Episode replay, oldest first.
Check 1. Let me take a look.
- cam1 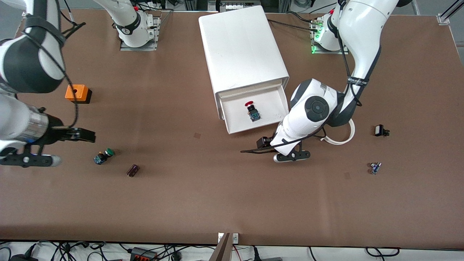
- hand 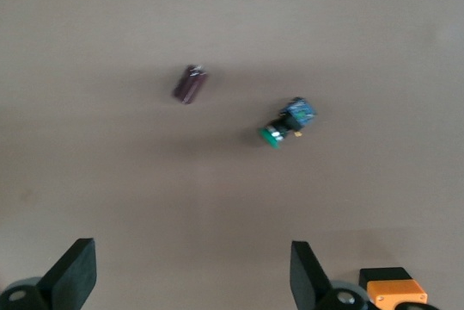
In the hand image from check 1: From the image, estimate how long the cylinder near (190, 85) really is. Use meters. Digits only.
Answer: 0.056
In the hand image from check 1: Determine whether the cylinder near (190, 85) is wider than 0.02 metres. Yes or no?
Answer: Yes.
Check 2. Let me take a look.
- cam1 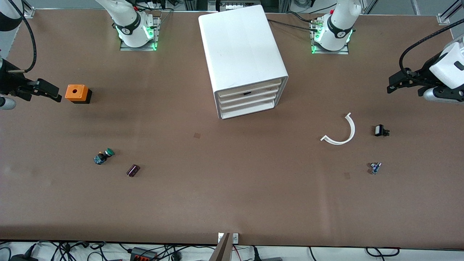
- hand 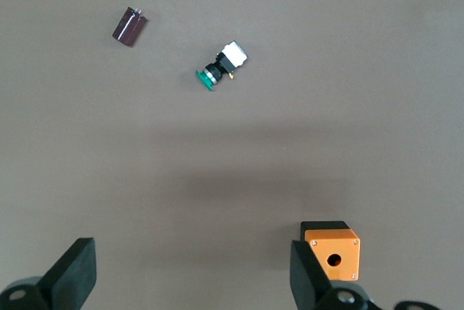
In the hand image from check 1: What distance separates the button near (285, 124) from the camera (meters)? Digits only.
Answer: 0.480
